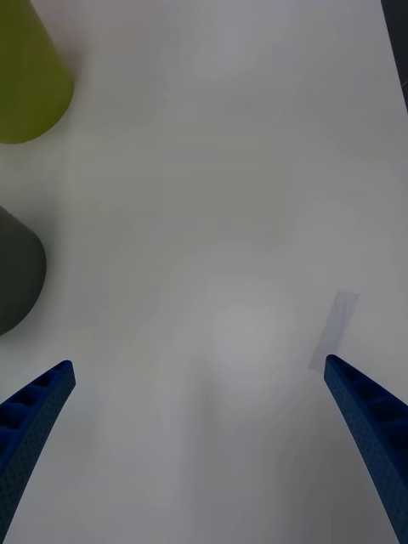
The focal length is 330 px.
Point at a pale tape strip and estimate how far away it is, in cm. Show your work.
Location: (333, 331)
Opposite edges: (317, 371), (348, 292)
Span in pixels = sqrt((348 - 317)^2 + (371 - 292)^2) = 85 px
Real span: about 8.2 cm
Depth = focal length * real span / span in pixels = 330 * 8.2 / 85 = 31.8 cm
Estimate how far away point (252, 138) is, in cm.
39.5
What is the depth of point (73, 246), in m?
0.403
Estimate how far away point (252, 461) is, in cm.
30.0
